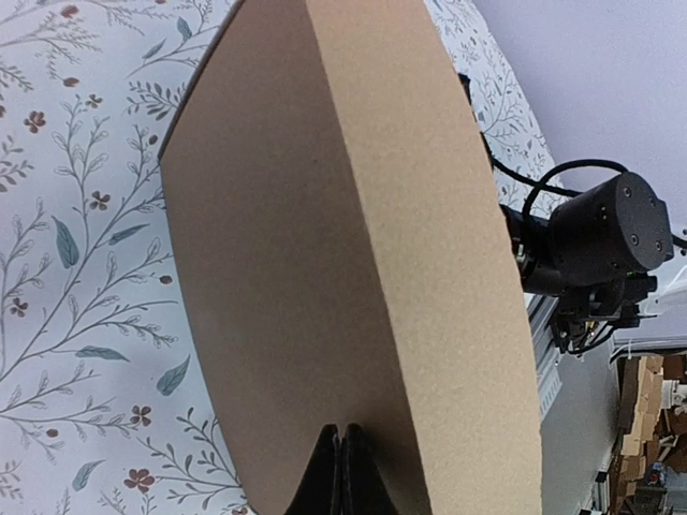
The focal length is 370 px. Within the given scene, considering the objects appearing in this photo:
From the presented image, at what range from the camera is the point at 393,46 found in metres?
0.09

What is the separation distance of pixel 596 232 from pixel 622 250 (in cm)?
1.8

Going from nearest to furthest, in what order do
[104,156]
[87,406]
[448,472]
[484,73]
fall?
[448,472] → [87,406] → [104,156] → [484,73]

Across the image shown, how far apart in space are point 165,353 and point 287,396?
5.05 inches

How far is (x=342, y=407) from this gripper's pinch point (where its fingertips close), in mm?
10

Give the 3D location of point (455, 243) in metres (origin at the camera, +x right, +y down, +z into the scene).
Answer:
(0.029, -0.002, 0.088)

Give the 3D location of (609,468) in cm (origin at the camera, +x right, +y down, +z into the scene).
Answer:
(67.3, 54.3, 63.1)

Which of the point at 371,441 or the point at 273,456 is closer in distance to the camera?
the point at 371,441

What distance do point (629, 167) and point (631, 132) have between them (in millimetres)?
69

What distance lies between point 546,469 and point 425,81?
60.2cm

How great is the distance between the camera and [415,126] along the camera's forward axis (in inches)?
3.52

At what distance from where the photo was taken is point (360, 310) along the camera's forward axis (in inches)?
3.31

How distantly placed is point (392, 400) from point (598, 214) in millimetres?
160

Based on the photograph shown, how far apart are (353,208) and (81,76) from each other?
254 mm

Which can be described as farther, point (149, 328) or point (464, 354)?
point (149, 328)

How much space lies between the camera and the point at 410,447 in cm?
7.7

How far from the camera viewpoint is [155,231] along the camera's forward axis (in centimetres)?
22.1

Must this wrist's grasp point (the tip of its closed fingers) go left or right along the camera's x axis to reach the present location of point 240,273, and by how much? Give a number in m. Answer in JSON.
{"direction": "left", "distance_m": 0.039}

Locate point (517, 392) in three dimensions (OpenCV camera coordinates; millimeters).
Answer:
(50, 40, 90)

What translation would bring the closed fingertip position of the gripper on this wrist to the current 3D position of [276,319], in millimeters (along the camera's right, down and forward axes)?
(-21, -30, 26)

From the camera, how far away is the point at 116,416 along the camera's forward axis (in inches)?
7.27

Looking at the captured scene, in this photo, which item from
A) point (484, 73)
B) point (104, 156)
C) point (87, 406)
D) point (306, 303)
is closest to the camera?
point (306, 303)

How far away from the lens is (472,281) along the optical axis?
0.09 m

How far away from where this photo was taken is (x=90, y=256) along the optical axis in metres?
0.19

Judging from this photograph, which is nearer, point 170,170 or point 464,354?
point 464,354

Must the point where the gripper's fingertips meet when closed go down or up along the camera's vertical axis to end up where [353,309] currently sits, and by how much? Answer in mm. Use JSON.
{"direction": "up", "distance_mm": 39}

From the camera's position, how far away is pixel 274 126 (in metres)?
0.10
